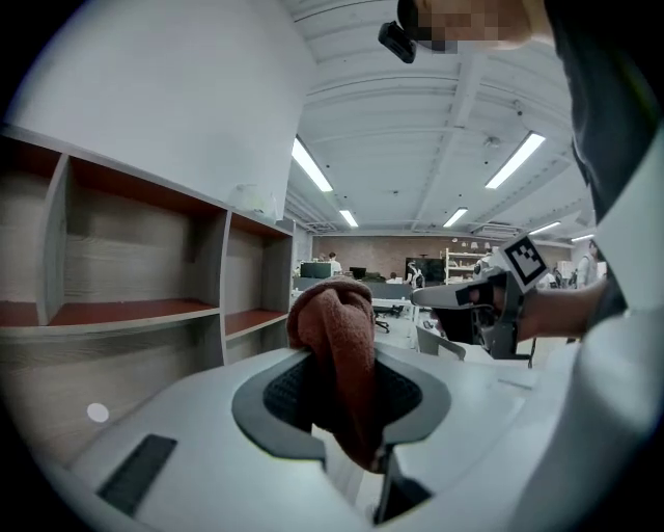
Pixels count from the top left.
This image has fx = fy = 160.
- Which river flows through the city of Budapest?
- The Danube flows through Budapest.
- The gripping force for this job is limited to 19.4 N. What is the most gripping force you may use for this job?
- The gripping force may be at most 19.4 N.
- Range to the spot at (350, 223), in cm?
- 435.9 cm
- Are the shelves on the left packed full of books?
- No, the shelves on the left look empty.
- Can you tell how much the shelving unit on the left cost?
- No, I can't tell its price from a photo.
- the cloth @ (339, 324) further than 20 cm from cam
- no
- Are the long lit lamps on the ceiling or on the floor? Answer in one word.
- Ceiling
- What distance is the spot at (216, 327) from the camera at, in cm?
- 28.0 cm
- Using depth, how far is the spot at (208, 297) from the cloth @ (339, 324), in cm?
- 36.3 cm
